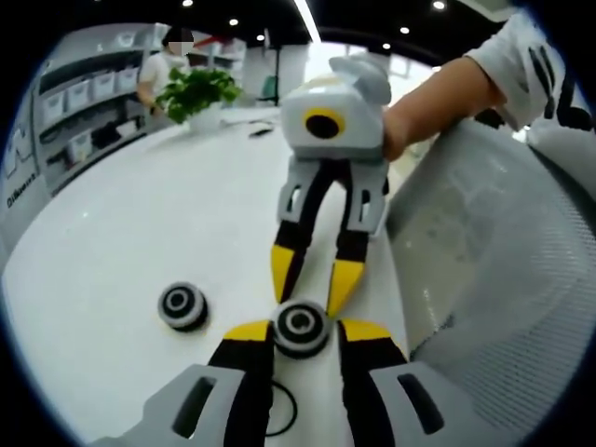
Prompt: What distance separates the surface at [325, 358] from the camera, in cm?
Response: Around 12.2 cm.

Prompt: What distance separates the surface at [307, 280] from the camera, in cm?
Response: Around 17.7 cm.

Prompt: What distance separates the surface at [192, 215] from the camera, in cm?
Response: Around 24.1 cm.

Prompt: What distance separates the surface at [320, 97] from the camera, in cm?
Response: Around 10.2 cm.

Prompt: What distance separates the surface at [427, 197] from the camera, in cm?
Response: Around 22.7 cm.

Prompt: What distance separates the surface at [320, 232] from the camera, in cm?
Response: Around 23.2 cm.

